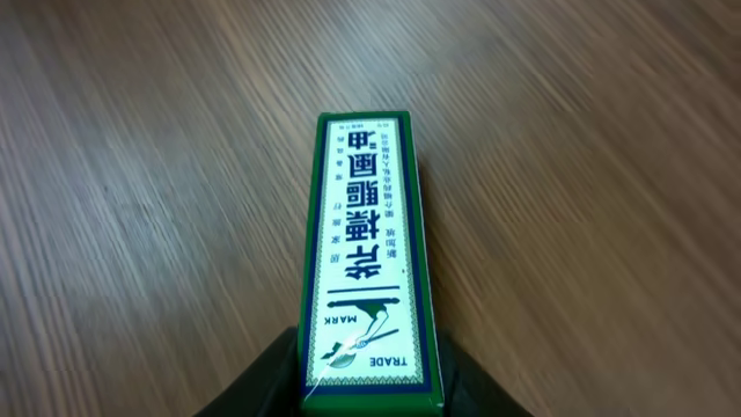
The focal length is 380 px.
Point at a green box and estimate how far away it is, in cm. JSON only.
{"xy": [368, 363], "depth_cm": 7.6}
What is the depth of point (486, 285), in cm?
13.5
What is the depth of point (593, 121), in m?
0.136
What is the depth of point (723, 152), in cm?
12.6
